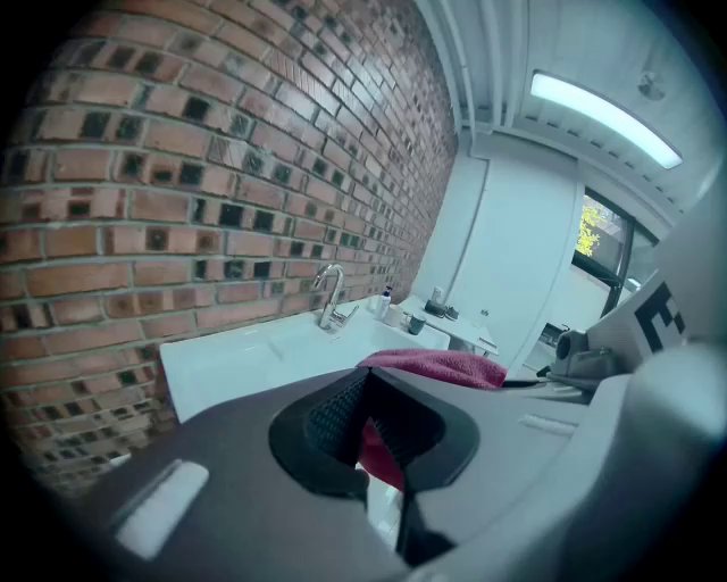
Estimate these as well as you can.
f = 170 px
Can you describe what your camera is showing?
A gripper is near a pinkish-red cloth in front of a white sink by a brick wall, with small bottles and containers nearby, a lit ceiling light and a window.
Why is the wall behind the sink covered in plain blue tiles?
It isn't; it's a brick wall.
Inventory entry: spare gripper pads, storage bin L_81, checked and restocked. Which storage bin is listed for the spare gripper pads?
L_81
Could you check which is nearer to the camera, pixel (x=392, y=316) or pixel (x=484, y=200)?
pixel (x=392, y=316)
Would you say the chrome faucet at pixel (x=327, y=314) lies more than 1 m from where the camera is? (Y/N)
N
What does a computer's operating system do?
It manages the computer's hardware and lets other programs run on it.
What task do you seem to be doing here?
Possibly wiping or handling a cloth
